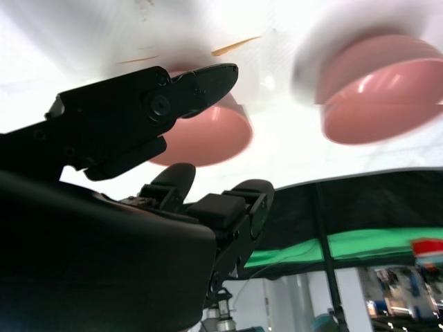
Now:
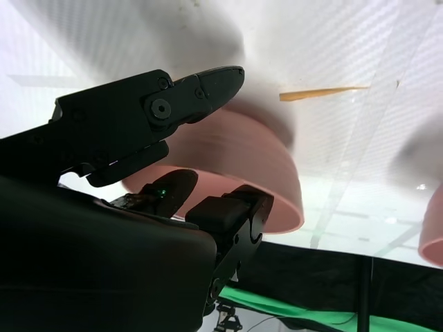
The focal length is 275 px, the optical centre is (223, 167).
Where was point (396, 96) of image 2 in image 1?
[277, 38]
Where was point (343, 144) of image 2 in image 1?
[259, 80]
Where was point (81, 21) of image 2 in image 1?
[75, 27]
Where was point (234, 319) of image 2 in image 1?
[223, 291]
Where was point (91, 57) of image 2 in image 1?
[80, 52]
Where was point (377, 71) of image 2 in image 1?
[261, 25]
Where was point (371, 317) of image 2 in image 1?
[328, 236]
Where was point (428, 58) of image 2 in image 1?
[283, 13]
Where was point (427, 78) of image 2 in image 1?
[287, 24]
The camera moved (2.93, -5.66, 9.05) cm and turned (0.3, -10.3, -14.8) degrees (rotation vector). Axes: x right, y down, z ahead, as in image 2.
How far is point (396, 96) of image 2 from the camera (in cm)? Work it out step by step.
In image 1: (277, 38)
Lens distortion: small
Corrected for the turn = (277, 38) rotated by (-0.3, 10.3, 14.8) degrees = (364, 57)
Parallax in y = 57 − 96 = -39 px
Pixels from centre = 57 − 167 = -110 px
Depth = (focal length × move down − pixels from centre × move ahead) / parallax = (275 × (-5.66) − (-110) × 9.05) / (-39) = (-1556.5 − (-995.5)) / (-39) = -561 / (-39) = 14.4 cm
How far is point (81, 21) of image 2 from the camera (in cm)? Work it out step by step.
In image 1: (75, 27)
Lens distortion: small
Corrected for the turn = (75, 27) rotated by (-0.3, 10.3, 14.8) degrees = (170, 13)
Parallax in x = 170 − 81 = 89 px
Pixels from centre = 170 − 223 = -53 px
Depth = (focal length × move right − pixels from centre × move ahead) / parallax = (275 × 2.93 − (-53) × 9.05) / 89 = (805.75 − (-479.65)) / 89 = 1285.4 / 89 = 14.4 cm
